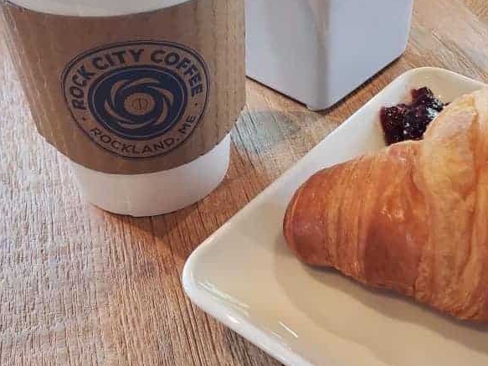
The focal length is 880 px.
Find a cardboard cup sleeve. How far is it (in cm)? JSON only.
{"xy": [133, 79], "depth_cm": 29.9}
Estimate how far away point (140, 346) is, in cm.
30.3
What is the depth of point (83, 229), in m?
0.343
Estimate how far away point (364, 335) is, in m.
0.294
